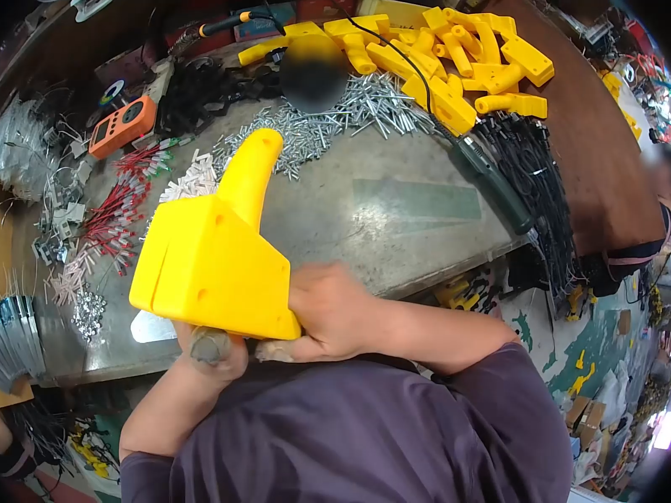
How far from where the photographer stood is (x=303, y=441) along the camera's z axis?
0.526 ft

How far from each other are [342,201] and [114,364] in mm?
417

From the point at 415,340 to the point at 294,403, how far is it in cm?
13.1

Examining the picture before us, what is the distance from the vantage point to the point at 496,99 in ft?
1.115

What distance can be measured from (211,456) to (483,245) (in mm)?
432

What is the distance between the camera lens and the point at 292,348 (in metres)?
0.176

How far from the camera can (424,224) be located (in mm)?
341

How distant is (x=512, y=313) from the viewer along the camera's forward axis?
1.237 m

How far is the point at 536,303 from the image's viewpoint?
1.274m

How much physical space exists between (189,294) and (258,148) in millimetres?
120

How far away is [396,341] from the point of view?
0.231 m

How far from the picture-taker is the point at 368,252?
32.2 cm

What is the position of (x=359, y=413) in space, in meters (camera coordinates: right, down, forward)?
(0.021, 0.134, 0.182)

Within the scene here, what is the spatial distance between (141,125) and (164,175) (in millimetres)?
89

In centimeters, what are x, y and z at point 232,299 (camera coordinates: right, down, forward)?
(-5.5, 2.5, 12.8)

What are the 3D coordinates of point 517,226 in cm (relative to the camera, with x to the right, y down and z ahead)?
(30.1, -4.4, 34.8)

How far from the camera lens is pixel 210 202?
104 mm
